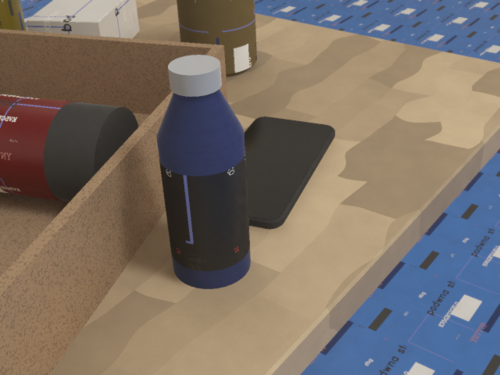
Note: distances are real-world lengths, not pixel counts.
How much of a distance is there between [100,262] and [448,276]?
1082 mm

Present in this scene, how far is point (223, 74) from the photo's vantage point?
62.6 centimetres

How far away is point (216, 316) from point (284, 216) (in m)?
0.108

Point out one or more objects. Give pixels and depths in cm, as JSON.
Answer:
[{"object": "bottle", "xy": [204, 177], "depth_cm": 41.2}]

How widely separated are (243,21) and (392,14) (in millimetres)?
2144

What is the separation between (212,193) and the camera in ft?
1.375

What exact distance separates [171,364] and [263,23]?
575 mm

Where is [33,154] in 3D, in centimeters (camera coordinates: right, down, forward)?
(-15.4, -2.4, 50.3)

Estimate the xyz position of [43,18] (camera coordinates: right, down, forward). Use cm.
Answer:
(-22.6, -18.5, 76.9)

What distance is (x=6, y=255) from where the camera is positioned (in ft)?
1.615

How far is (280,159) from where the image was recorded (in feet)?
1.899

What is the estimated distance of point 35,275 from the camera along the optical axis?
374 mm

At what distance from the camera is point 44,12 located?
2.575ft

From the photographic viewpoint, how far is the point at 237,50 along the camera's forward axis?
0.729m

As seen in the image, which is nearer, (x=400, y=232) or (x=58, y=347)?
(x=58, y=347)

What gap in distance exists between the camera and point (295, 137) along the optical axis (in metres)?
0.609

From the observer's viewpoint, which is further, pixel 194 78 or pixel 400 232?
pixel 400 232

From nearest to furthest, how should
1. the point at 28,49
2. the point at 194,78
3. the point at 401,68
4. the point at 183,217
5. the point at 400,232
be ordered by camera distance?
the point at 194,78 → the point at 183,217 → the point at 400,232 → the point at 28,49 → the point at 401,68
